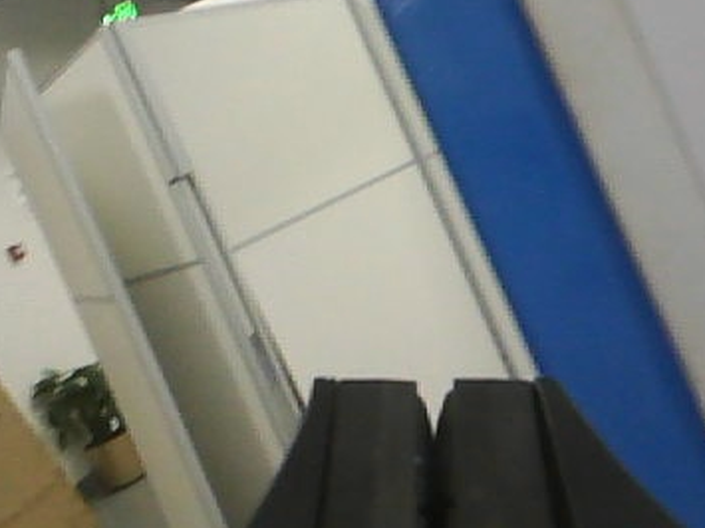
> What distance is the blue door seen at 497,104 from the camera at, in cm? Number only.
35.9
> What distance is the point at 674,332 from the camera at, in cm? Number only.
35.9
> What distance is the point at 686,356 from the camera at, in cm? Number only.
35.9
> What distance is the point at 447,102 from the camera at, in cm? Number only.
37.2
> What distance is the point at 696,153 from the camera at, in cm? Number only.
32.4
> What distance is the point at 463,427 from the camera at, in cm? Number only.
10.2
